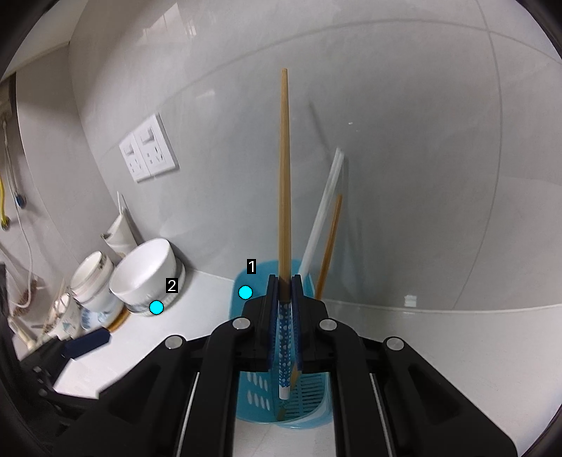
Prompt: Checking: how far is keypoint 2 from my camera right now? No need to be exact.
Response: 351 millimeters

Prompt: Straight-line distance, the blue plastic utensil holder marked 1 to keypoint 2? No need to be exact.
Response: 263 millimeters

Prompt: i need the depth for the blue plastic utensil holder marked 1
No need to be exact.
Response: 223 millimeters

